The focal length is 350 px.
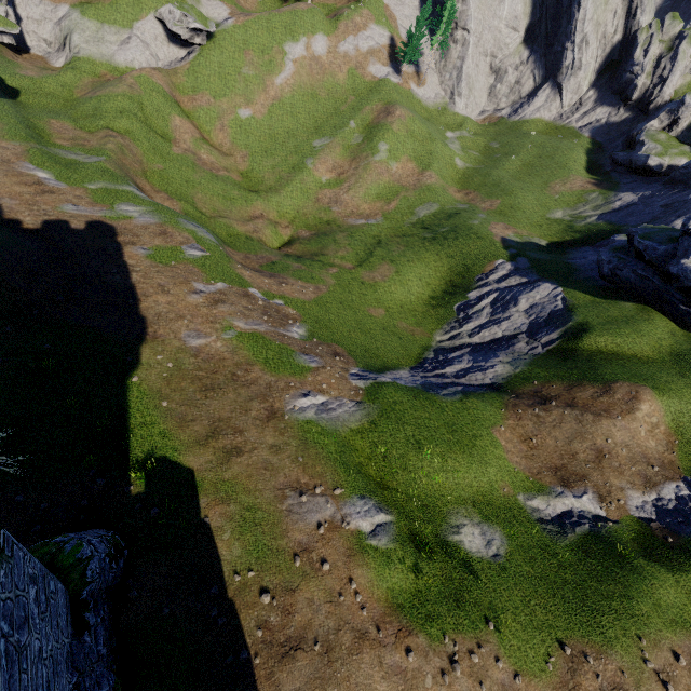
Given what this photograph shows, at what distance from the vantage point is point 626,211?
4334 centimetres

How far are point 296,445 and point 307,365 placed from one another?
248 inches

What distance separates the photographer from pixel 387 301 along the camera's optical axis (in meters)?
35.2

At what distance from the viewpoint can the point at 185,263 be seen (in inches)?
1006

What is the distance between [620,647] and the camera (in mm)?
12906

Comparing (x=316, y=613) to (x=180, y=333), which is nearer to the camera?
(x=316, y=613)

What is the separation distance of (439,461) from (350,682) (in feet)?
33.0

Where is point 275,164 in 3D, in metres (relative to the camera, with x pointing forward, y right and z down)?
(48.47, -9.77, -25.37)

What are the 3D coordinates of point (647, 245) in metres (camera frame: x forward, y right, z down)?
(28.31, 24.73, -8.18)

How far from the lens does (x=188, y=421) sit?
16500 mm

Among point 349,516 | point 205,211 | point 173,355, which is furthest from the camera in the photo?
point 205,211

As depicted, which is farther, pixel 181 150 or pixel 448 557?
pixel 181 150

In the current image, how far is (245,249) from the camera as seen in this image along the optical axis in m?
36.8

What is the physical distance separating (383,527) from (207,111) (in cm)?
5583

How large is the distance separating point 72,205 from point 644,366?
4306cm

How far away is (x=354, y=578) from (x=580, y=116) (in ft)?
250

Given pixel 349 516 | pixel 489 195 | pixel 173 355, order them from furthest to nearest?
pixel 489 195 → pixel 173 355 → pixel 349 516

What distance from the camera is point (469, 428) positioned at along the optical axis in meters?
20.2

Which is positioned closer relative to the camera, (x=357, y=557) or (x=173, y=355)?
(x=357, y=557)

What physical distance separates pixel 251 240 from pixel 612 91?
64.2 m

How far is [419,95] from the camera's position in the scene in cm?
6022

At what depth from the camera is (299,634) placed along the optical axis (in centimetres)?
1132

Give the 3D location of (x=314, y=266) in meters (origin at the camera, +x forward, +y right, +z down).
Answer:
(36.56, -3.26, -8.40)
